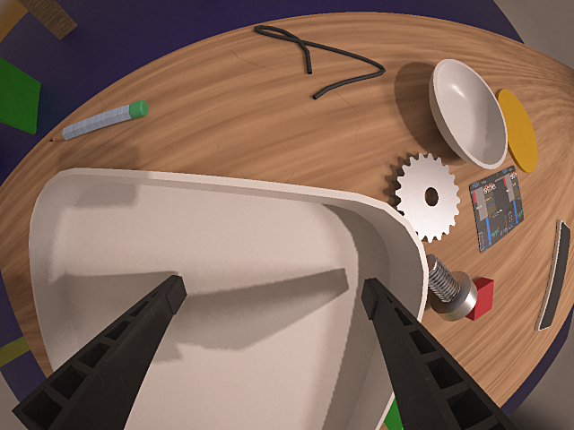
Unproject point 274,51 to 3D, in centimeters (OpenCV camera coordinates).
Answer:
(-0.8, -10.2, 11.8)

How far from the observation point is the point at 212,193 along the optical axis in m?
0.111

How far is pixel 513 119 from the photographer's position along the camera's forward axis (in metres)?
0.134

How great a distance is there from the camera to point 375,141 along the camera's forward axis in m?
0.122

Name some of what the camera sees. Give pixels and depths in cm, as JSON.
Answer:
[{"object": "bolt", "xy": [449, 290], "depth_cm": 10.4}, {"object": "block", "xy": [482, 298], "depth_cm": 11.6}, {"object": "tray", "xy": [244, 287], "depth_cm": 11.2}, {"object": "bowl", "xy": [468, 115], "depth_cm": 12.6}, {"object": "pencil", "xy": [103, 120], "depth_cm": 9.9}, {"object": "gear", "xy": [413, 193], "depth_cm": 11.7}]

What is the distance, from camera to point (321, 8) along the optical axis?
1.084m

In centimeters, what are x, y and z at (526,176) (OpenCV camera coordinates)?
(24.4, -4.0, 13.9)

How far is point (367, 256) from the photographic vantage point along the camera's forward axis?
11.8cm

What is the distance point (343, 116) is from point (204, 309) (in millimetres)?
132

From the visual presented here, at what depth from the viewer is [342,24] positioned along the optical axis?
12.2 cm

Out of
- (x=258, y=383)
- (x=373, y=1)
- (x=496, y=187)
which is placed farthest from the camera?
(x=373, y=1)

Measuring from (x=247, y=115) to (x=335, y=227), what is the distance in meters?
0.076

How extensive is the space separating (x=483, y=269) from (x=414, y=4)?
7.744ft

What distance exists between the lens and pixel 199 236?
0.110 m

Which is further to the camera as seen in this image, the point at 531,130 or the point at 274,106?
the point at 531,130

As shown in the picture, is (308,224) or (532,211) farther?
(532,211)

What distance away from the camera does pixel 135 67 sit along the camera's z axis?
97.7cm

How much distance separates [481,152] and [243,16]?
5.122 ft
